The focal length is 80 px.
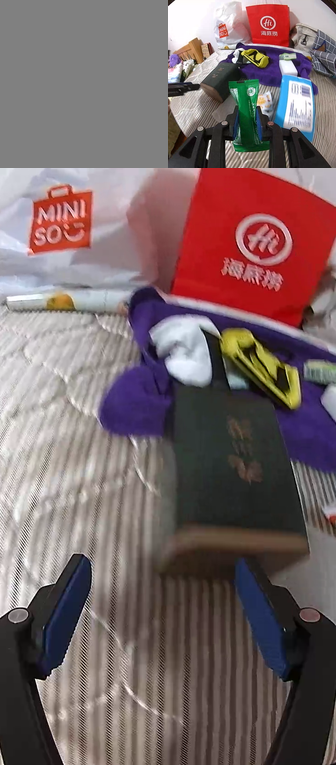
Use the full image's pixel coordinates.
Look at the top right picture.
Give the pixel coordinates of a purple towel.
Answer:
(265, 69)

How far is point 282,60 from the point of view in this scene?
0.278 m

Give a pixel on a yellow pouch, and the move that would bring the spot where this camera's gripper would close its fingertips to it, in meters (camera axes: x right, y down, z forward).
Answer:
(256, 59), offset (0.025, -0.141, 0.183)

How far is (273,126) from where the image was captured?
0.226 feet

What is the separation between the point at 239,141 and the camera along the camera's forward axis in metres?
0.087

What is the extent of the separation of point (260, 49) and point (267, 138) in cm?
40.2

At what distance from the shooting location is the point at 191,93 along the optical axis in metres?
0.277

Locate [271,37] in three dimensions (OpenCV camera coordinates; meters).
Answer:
(0.113, -0.267, 0.392)

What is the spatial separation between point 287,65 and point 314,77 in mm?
141

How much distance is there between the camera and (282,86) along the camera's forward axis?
177 millimetres

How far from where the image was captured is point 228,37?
1.398ft

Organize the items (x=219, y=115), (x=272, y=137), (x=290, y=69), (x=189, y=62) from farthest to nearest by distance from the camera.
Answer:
(x=189, y=62) > (x=290, y=69) > (x=219, y=115) > (x=272, y=137)

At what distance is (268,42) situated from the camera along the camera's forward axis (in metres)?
0.422

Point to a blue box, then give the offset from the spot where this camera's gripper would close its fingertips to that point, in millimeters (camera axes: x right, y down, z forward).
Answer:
(296, 103), offset (97, -4, 13)

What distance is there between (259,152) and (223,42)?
2.003 ft

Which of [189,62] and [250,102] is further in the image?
[189,62]

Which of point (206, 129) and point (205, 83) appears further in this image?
point (205, 83)

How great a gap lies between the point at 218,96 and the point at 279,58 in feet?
0.927

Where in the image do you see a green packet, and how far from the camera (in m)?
(246, 106), 0.115 m

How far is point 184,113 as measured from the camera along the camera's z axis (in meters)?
0.211

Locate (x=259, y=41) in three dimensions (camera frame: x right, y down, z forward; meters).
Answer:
(0.047, -0.267, 0.446)

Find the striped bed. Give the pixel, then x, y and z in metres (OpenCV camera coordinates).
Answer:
(194, 109), at (-0.207, 0.092, 0.221)

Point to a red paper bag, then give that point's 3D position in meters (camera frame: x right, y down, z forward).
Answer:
[269, 24], at (0.099, -0.321, 0.336)
